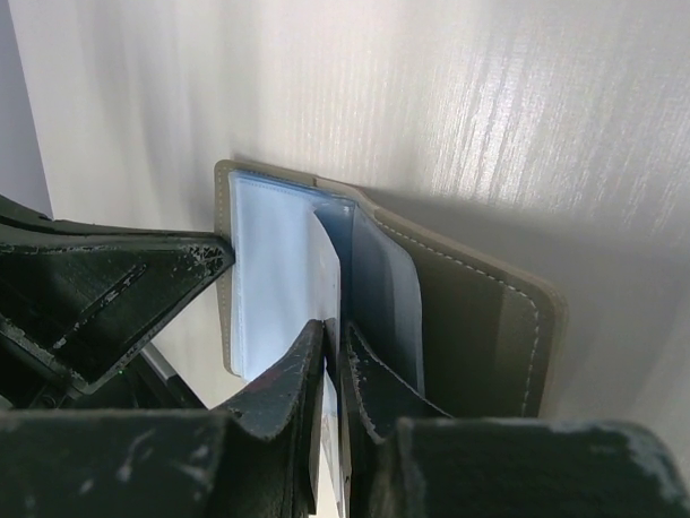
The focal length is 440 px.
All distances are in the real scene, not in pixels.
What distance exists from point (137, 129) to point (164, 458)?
276 millimetres

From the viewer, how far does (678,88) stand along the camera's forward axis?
78 mm

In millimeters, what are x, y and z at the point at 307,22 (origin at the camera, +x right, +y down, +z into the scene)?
(-12, -75, 141)

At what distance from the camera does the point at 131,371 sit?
35.2 cm

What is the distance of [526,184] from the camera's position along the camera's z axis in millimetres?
102

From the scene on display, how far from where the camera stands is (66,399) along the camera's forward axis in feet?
0.59

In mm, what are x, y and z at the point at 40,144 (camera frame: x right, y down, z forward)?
(-336, -127, 485)

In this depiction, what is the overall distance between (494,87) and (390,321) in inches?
2.81

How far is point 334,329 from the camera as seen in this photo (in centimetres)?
13.3

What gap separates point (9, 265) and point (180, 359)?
0.16m

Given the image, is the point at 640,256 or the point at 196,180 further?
the point at 196,180

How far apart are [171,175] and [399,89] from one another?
166 millimetres

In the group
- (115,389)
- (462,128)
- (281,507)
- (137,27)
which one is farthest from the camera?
(115,389)

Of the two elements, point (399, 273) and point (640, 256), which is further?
point (399, 273)

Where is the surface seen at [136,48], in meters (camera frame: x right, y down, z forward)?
(-0.113, -0.115, 0.240)

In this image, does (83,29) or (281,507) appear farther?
(83,29)

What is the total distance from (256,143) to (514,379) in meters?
0.13

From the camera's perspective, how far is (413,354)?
4.96 inches

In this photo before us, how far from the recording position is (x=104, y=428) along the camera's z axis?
33mm

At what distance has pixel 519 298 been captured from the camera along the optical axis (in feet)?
0.35

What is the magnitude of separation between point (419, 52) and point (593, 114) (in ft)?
0.15

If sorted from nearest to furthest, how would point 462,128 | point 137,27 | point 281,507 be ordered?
point 281,507, point 462,128, point 137,27

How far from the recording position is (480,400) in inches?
5.02
